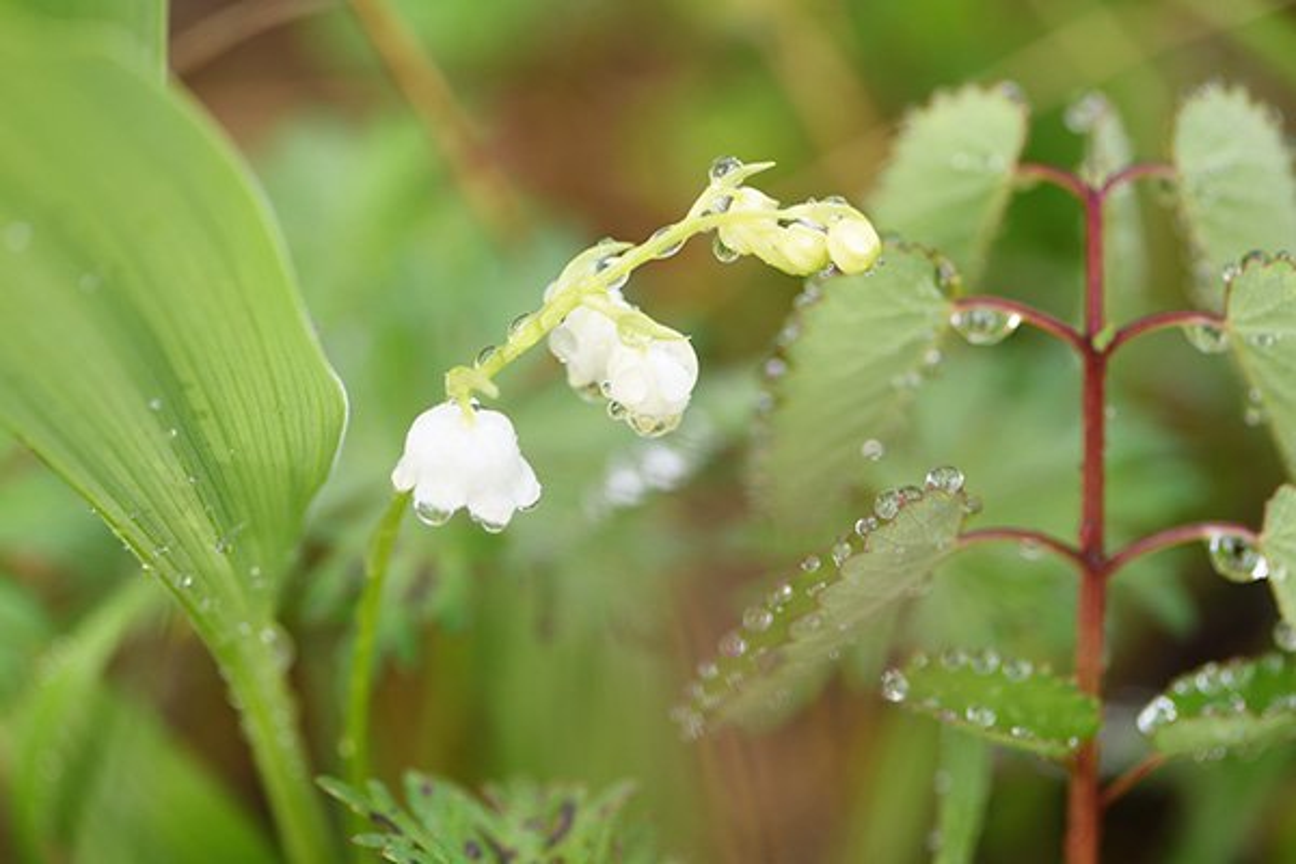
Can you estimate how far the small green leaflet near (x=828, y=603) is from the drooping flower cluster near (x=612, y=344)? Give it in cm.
roughly 1.7 cm
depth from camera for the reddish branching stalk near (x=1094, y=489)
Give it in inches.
roughly 5.3 in
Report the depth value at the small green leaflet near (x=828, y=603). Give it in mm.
roughly 126 mm
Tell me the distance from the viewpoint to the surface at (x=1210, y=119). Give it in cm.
roughly 14.3 cm
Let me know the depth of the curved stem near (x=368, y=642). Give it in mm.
roughly 139 mm
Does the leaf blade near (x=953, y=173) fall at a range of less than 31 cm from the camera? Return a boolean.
true
